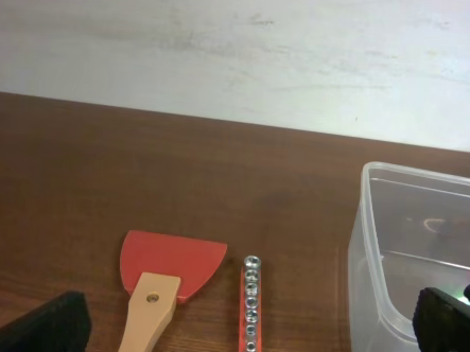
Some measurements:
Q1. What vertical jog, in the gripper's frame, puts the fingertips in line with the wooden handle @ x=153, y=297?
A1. 12.9 cm down.

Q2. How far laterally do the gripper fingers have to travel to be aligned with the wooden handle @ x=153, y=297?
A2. 8.0 cm to the left.

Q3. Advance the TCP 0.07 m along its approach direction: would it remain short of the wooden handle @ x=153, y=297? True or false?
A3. True.

